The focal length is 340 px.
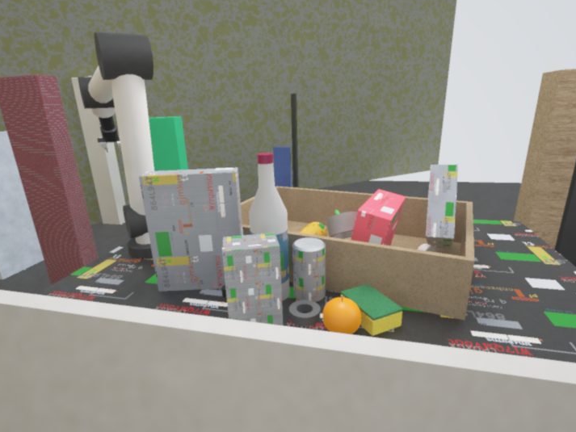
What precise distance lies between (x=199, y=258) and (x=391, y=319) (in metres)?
0.410

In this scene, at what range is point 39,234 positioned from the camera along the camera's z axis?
1994mm

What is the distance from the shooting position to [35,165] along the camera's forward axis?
184.1 centimetres

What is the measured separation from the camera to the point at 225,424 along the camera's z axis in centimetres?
29.6

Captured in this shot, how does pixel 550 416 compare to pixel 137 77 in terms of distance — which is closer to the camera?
pixel 550 416

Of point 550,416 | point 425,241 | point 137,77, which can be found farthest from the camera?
point 425,241

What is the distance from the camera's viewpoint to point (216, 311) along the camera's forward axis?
0.679 meters

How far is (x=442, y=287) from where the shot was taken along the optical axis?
0.632 meters

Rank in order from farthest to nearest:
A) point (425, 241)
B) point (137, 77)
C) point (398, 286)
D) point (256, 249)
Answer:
point (425, 241), point (137, 77), point (398, 286), point (256, 249)

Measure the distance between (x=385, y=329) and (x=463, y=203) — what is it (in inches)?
19.87

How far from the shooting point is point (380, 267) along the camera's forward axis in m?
0.674

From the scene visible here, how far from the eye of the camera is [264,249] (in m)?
0.546

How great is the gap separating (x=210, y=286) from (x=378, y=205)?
1.374ft

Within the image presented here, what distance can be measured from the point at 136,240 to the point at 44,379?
25.15 inches

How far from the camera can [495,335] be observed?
0.588 meters

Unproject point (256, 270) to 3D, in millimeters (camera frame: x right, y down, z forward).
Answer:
(-51, 89, 554)

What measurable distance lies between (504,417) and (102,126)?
1297 mm

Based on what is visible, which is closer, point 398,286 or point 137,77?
point 398,286

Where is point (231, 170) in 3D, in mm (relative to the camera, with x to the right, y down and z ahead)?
(-116, -92, 700)

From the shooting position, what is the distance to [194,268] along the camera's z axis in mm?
745

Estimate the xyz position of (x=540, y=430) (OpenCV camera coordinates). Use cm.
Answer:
(16.7, 14.3, 22.7)

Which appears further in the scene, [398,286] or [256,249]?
[398,286]

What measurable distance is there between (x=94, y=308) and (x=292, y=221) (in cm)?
90.2
